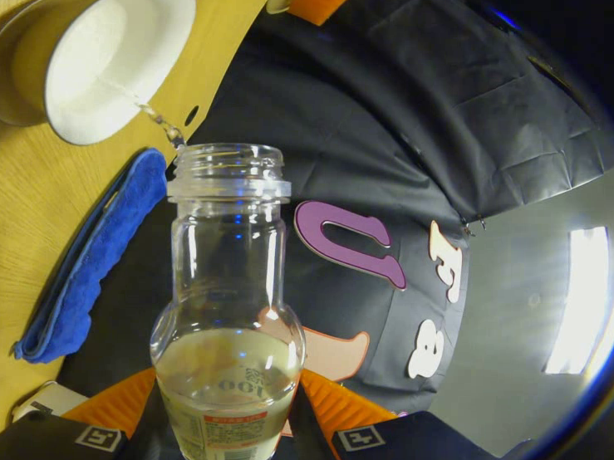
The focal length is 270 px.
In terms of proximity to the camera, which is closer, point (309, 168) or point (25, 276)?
point (25, 276)

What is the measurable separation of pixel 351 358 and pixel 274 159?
0.655 m

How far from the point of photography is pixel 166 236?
1.603 feet

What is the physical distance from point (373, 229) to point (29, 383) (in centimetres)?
90.2

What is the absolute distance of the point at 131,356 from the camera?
1.167 ft

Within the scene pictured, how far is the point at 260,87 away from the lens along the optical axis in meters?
0.708

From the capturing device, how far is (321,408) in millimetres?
90

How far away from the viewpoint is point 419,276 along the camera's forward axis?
35.09 inches

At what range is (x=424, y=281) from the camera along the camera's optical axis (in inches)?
35.64

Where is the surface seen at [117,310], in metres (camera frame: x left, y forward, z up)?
(0.346, 0.380, -0.172)

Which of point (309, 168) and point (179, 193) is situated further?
point (309, 168)

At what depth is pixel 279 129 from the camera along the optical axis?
28.79 inches

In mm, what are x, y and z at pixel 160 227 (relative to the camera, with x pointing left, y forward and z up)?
(299, 488, 11)

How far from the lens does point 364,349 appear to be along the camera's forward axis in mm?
629

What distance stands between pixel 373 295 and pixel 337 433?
2.224 ft

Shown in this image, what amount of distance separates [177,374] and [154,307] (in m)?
0.430

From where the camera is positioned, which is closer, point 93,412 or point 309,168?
point 93,412

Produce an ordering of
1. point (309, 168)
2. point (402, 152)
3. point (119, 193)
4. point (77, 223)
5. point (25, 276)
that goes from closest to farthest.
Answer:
point (25, 276), point (77, 223), point (119, 193), point (309, 168), point (402, 152)

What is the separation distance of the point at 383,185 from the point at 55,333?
967 millimetres

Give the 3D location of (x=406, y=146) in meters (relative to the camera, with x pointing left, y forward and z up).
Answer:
(-0.409, 0.944, 0.365)

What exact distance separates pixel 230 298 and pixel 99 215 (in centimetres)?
27.2

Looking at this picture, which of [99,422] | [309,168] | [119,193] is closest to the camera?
[99,422]

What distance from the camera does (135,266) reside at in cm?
43.0
